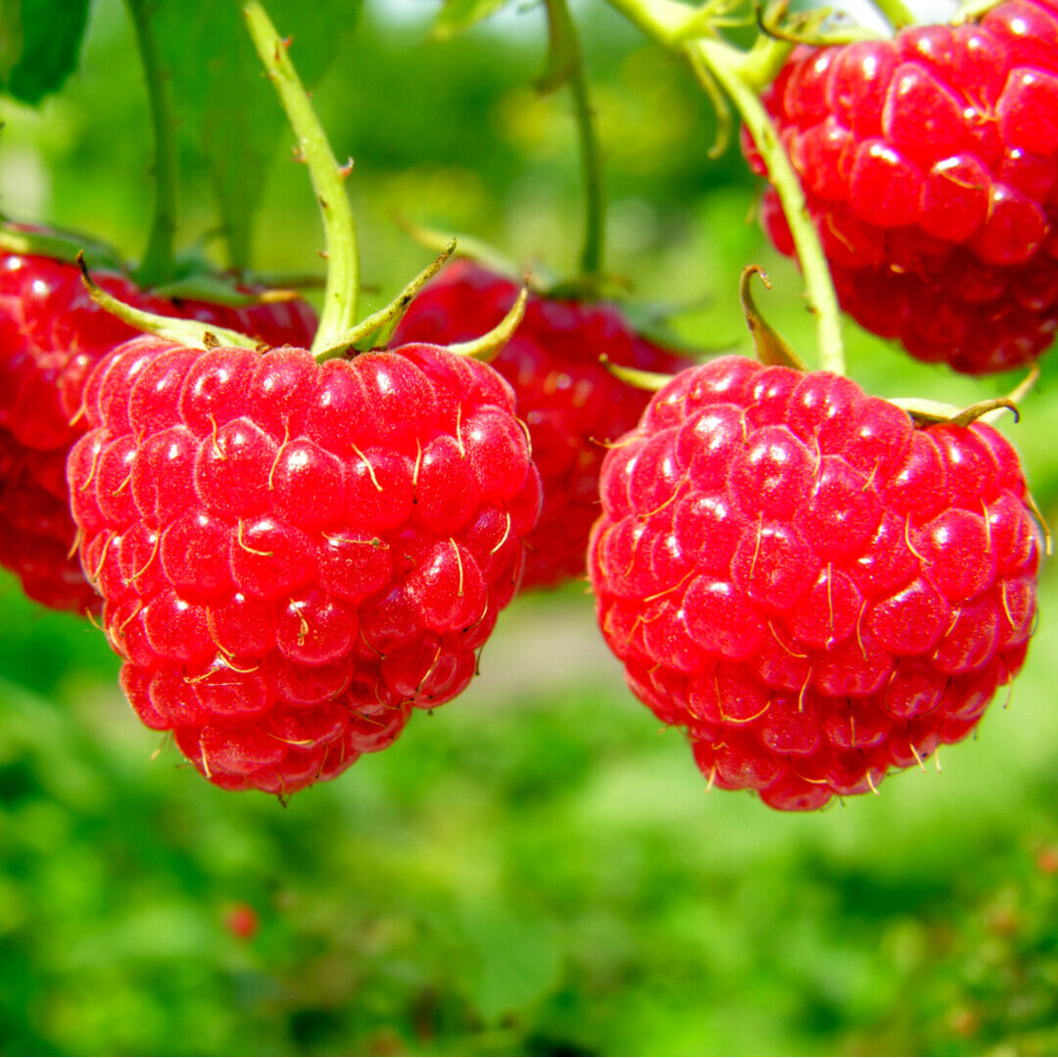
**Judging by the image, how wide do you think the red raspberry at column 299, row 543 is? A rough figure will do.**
approximately 20mm

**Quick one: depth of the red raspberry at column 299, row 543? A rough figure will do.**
approximately 81mm

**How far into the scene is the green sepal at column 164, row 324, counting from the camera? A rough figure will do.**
approximately 86mm

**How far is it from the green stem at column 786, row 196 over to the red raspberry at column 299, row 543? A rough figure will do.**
approximately 30mm

